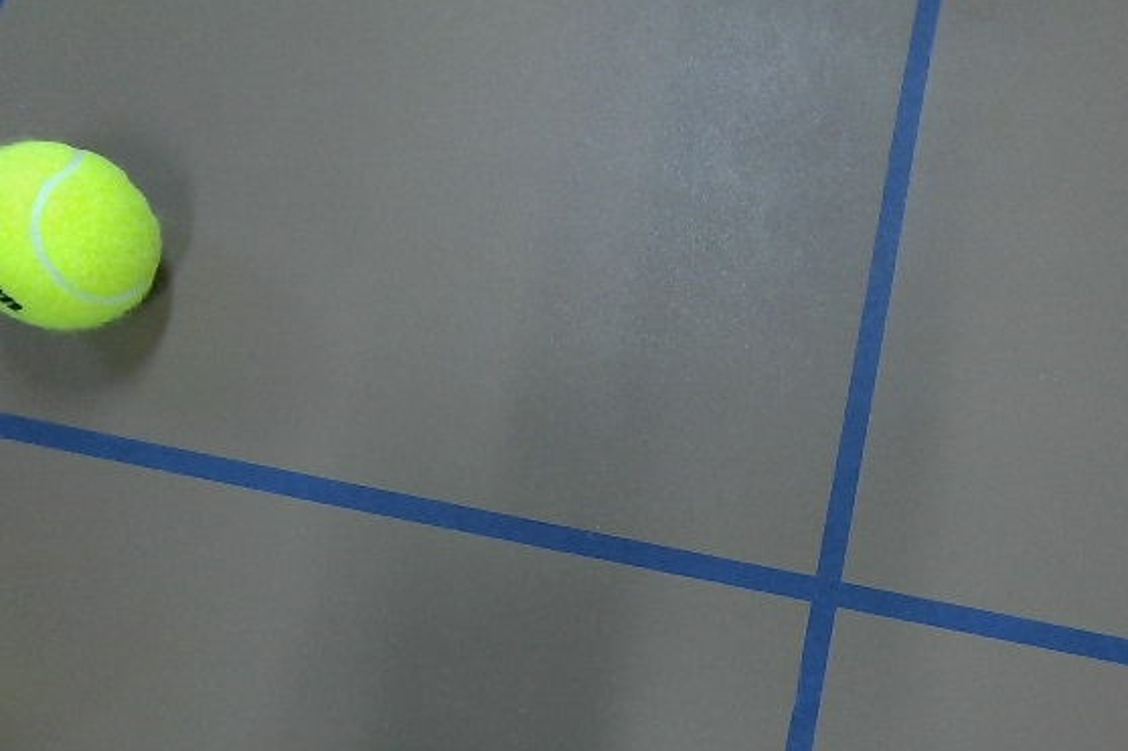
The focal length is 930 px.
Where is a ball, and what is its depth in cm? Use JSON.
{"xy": [77, 227], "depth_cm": 32.7}
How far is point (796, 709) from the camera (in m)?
0.363
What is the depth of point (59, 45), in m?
0.401
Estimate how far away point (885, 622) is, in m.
0.368
